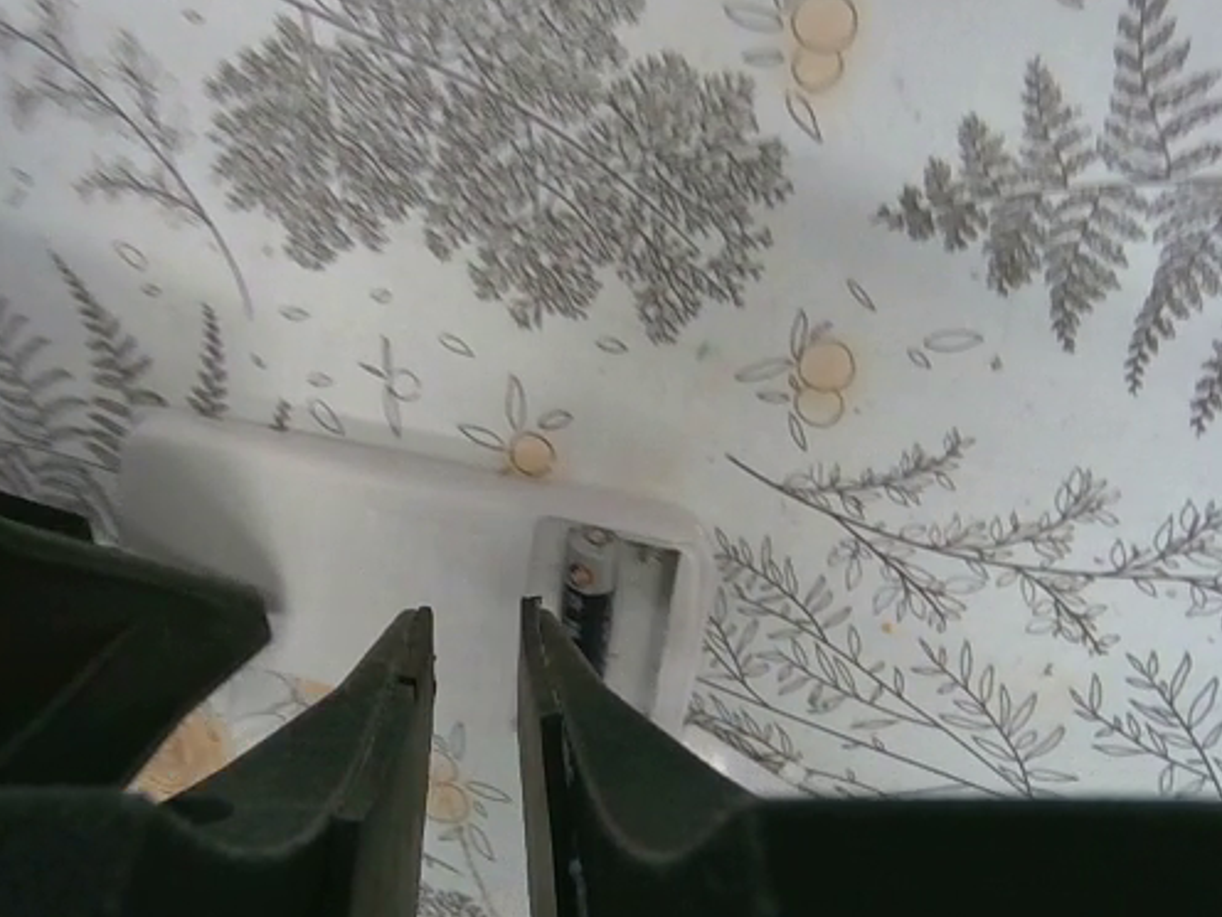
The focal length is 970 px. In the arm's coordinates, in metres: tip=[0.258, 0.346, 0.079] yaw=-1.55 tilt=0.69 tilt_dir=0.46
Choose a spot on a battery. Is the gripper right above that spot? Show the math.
Battery: pixel (590, 546)
Where the gripper would land: (572, 529)
Error right in the picture ≈ 0.004 m
Error up in the picture ≈ -0.004 m
Picture right, in the arm's axes = (cos(yaw), sin(yaw)) = (cos(-1.55), sin(-1.55)) = (0.021, -1.000)
Picture up, in the arm's axes = (-sin(yaw), cos(yaw)) = (1.000, 0.021)
Move = error right × picture right + error up × picture up = 0.004 × (0.021, -1.000) + (-0.004) × (1.000, 0.021) = (-0.004, -0.004) m
Target = tip + move = (0.258, 0.346) + (-0.004, -0.004) = (0.254, 0.342) m
Length of the move = √((-0.004)² + (-0.004)²) = 0.006 m
Lined up (within 0.02 m)? 0.006 < 0.02, so yes
